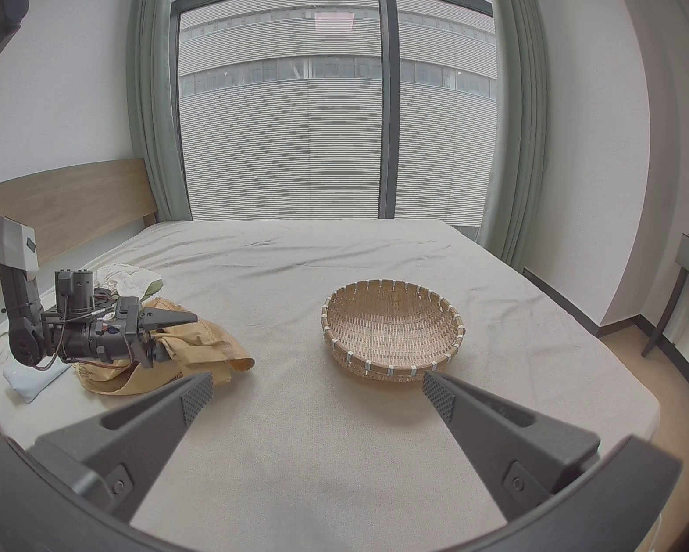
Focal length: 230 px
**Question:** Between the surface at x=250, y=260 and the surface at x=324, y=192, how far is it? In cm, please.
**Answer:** about 84.4 cm

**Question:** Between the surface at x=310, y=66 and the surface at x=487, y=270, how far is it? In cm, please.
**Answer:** about 148.1 cm

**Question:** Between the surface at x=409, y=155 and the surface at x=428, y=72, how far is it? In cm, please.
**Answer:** about 55.2 cm

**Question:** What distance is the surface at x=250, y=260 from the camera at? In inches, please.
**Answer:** about 31.2 in

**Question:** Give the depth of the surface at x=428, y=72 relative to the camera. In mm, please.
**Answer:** about 1033 mm

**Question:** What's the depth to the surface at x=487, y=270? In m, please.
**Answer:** about 0.784 m

